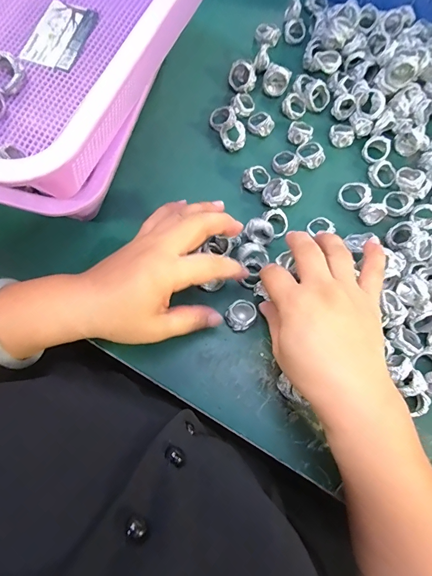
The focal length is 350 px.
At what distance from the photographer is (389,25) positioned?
1.297ft

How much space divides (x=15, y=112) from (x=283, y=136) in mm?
255

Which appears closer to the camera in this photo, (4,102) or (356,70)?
(4,102)

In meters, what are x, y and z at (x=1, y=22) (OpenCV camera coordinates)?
(-0.188, -0.233, 0.305)

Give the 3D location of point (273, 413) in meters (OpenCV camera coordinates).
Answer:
(0.049, 0.107, 0.296)

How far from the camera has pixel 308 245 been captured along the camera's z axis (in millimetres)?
265

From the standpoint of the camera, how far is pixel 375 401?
0.213 metres

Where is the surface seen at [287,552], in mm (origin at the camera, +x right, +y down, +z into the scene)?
(38, 141, 186)

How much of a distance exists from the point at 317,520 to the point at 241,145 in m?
0.386

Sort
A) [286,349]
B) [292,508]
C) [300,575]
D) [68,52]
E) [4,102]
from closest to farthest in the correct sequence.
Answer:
[300,575]
[286,349]
[4,102]
[68,52]
[292,508]

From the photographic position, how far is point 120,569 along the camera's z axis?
5.41 inches

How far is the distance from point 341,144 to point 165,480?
35.3cm

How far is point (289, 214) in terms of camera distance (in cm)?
35.0

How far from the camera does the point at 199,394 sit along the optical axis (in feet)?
0.978

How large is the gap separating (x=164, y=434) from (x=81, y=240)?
0.683 ft

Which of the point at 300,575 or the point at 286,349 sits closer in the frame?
the point at 300,575

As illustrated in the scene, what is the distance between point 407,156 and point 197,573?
40.7cm

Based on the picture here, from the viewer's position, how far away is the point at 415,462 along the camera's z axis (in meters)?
0.211

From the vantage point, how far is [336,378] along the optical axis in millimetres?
221

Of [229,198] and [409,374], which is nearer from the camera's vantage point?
[409,374]

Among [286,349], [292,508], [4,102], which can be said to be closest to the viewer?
[286,349]

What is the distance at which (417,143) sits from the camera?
35.8cm
